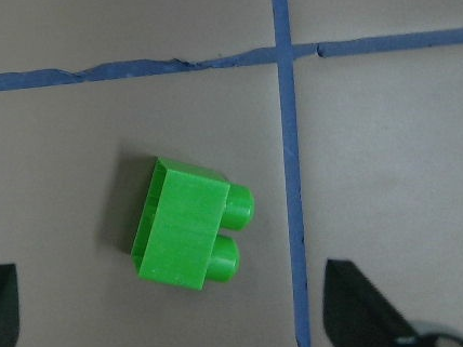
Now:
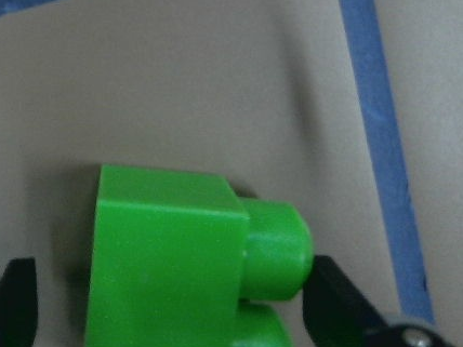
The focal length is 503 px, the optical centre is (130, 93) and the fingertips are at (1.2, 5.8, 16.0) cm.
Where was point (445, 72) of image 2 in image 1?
[323, 137]
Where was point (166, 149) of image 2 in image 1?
[189, 154]
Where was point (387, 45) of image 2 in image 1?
[299, 121]
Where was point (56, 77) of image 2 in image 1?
[145, 111]
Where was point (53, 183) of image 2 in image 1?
[133, 163]
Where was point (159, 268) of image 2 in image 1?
[187, 203]
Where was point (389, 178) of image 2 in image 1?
[292, 184]
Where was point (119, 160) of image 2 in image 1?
[166, 156]
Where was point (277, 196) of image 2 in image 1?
[240, 182]
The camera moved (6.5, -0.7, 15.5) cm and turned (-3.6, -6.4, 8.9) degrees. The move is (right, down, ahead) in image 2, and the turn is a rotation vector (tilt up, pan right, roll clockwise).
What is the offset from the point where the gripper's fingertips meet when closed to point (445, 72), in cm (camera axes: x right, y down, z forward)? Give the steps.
Same point in image 1: (323, 137)
Lens distortion: small
Without the rotation = (323, 137) rotated by (3.6, 6.4, -8.9) degrees = (392, 70)
Disparity in x = 392 - 445 = -53 px
Pixels from centre = 392 - 130 = 262 px
Depth = (focal length * move right - pixels from centre * move ahead) / disparity = (503 * 6.5 - 262 * 15.5) / (-53) = (3269.5 - 4061) / (-53) = -791.5 / (-53) = 14.9 cm
Right of the camera = (x - centre x) * depth / focal length = (445 - 130) * 14.9 / 503 = 9.3 cm
Down from the camera = (y - centre y) * depth / focal length = (72 - 93) * 14.9 / 503 = -0.6 cm
From the fingertips = (right, down, depth) - fingertips = (9.3, -0.6, 14.9) - (1.2, 5.8, 16.0) = (8.1, -6.4, -1.1) cm
Between the fingers? no
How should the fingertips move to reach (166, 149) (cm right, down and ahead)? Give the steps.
Same point in image 1: (189, 154)
Lens distortion: small
Without the rotation = (189, 154) rotated by (3.6, 6.4, -8.9) degrees = (253, 109)
Disparity in x = 253 - 166 = 87 px
Pixels from centre = 253 - 130 = 123 px
Depth = (focal length * move right - pixels from centre * move ahead) / disparity = (503 * 6.5 - 123 * 15.5) / 87 = (3269.5 - 1906.5) / 87 = 1363 / 87 = 15.7 cm
Right of the camera = (x - centre x) * depth / focal length = (166 - 130) * 15.7 / 503 = 1.1 cm
Down from the camera = (y - centre y) * depth / focal length = (149 - 93) * 15.7 / 503 = 1.7 cm
From the fingertips = (right, down, depth) - fingertips = (1.1, 1.7, 15.7) - (1.2, 5.8, 16.0) = (-0.1, -4.1, -0.3) cm
Between the fingers? no
